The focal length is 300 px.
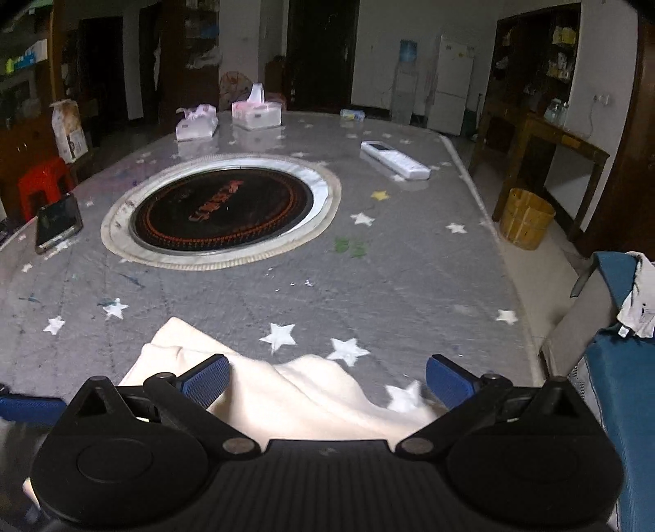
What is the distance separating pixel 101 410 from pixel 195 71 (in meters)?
4.129

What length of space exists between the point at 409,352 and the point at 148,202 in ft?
1.218

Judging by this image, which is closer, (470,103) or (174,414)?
(174,414)

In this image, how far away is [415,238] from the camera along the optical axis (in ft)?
1.011

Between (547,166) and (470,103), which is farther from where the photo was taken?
(470,103)

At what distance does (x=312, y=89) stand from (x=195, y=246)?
4.654 m

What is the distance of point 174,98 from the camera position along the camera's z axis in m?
2.855

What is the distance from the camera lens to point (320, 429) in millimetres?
135

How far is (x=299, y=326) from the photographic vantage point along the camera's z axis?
211mm

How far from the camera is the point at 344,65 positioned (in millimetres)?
3675

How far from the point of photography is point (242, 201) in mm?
354

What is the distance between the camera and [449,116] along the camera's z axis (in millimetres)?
3553

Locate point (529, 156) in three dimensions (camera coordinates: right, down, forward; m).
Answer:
(1.993, -1.250, 2.332)

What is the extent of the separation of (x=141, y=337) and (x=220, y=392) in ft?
0.375

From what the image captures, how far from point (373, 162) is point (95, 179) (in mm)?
514

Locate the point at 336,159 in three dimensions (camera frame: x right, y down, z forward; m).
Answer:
(0.015, -0.205, 0.477)

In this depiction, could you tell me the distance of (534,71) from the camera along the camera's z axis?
2.176 meters

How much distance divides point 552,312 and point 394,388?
1480mm

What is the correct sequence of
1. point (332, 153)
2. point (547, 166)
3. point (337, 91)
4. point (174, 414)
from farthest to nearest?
point (337, 91) → point (547, 166) → point (332, 153) → point (174, 414)

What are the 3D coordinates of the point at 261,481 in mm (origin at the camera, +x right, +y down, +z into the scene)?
(-12, 35, 45)

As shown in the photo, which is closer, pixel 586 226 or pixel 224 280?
pixel 224 280

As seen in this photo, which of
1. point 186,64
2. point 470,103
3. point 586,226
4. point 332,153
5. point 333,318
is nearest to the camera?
point 333,318

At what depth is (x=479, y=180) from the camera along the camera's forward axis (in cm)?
240.4
